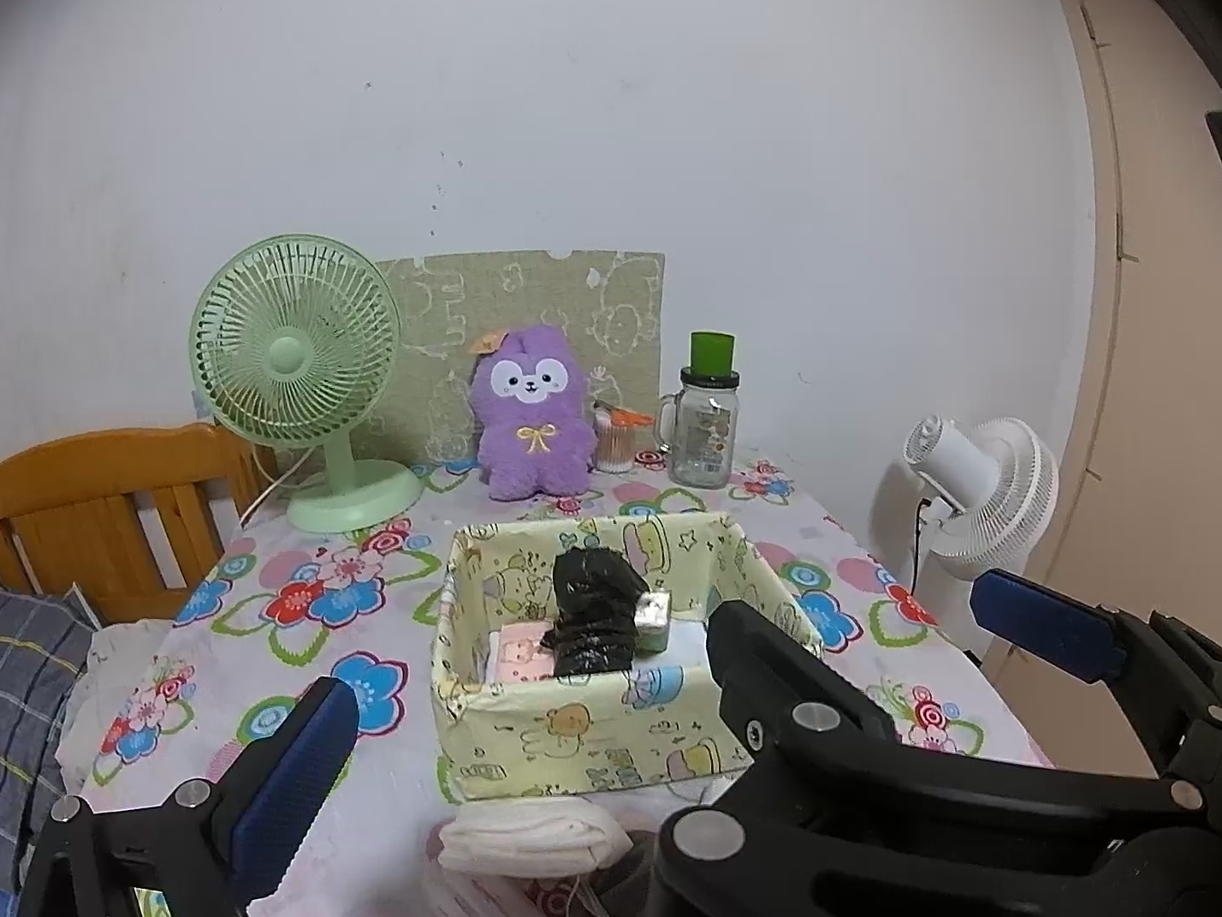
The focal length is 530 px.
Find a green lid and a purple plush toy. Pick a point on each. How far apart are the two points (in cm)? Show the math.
Green lid: at (711, 349), depth ~ 56.1 cm
Purple plush toy: at (530, 384), depth ~ 59.5 cm
Difference in the image plane ~ 20.9 cm
Depth difference = 59.5 - 56.1 = 3.4 cm
Total distance = sqrt(difference in the image plane**2 + depth difference**2) = sqrt(20.9**2 + 3.4**2) = 21.2 cm
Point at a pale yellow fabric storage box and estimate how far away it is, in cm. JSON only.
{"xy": [597, 732], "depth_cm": 23.8}
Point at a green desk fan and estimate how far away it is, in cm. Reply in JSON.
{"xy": [298, 322], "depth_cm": 40.0}
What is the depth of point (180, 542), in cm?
67.5
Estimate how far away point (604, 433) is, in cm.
64.8
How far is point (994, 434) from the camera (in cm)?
65.7
